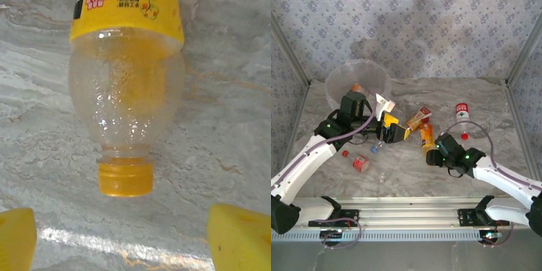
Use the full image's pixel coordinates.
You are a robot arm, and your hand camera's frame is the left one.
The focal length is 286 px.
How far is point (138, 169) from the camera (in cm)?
14.4
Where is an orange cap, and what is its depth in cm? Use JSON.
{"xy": [125, 178], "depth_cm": 14.3}
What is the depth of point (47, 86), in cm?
21.0
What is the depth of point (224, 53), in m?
0.174
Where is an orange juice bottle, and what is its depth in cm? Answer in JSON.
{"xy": [124, 76], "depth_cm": 13.4}
